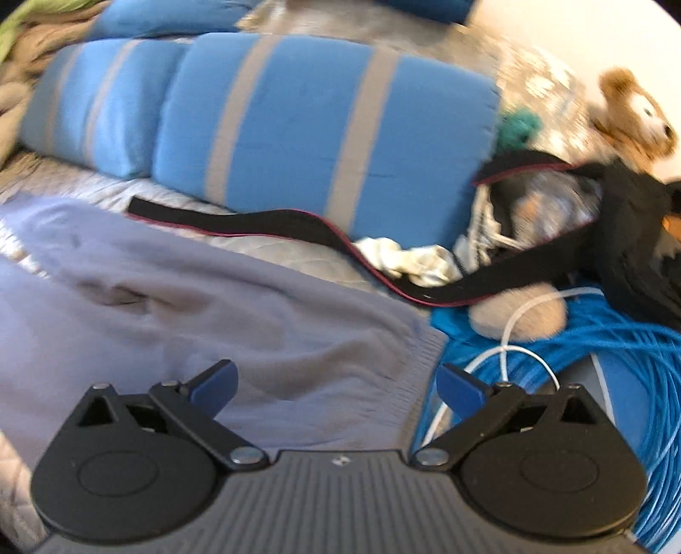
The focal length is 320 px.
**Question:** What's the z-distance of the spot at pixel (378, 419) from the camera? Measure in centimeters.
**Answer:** 25.8 centimeters.

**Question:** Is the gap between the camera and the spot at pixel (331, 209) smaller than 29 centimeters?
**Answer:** No.

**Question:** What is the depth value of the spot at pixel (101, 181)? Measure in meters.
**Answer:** 0.504 meters.

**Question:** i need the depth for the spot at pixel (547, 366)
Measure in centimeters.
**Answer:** 28.0 centimeters.

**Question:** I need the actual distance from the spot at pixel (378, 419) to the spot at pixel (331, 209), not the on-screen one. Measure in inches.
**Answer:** 12.0 inches.

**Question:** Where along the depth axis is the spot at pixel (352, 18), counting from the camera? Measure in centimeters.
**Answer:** 42.5 centimeters.

